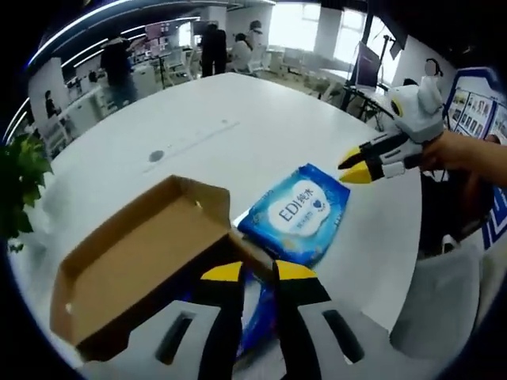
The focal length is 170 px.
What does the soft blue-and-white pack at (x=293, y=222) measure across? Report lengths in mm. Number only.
116

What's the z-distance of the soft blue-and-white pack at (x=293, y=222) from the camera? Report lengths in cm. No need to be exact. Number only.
22

